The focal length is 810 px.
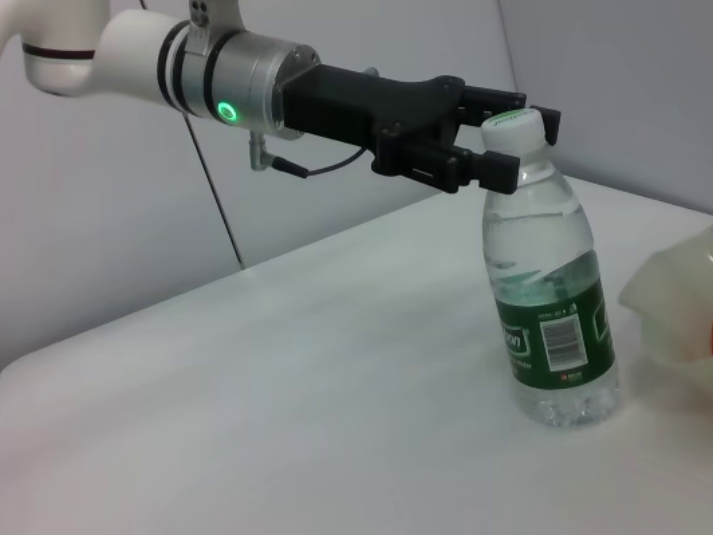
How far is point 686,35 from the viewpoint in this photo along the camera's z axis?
0.618m

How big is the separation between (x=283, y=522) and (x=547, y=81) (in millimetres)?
572

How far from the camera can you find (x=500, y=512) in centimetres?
41.8

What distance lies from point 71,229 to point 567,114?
1.705ft

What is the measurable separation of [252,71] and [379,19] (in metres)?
0.445

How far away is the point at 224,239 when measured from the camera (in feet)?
2.903

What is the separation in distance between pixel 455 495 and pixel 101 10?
1.143 feet

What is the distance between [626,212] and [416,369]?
0.281 metres

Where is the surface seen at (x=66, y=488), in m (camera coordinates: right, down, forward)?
(-0.197, 0.150, 0.566)

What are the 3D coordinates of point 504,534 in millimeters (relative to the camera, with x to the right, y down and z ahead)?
(73, 132, 403)

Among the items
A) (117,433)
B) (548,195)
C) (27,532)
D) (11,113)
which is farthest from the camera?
(11,113)

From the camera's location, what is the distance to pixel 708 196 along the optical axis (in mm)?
672

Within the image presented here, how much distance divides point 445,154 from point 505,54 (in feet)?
1.838

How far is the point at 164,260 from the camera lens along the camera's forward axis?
0.870 metres

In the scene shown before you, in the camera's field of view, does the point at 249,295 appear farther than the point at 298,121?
Yes

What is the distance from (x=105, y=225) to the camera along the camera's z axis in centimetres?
83.9

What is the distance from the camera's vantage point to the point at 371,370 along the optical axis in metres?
0.594

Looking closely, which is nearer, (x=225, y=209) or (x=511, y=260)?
(x=511, y=260)

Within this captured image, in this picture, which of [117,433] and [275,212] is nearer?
[117,433]

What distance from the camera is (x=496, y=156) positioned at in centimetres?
39.9

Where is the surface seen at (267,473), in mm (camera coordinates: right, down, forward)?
(-55, 128, 510)

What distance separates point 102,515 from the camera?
52.4 cm

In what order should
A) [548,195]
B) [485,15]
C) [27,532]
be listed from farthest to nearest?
1. [485,15]
2. [27,532]
3. [548,195]
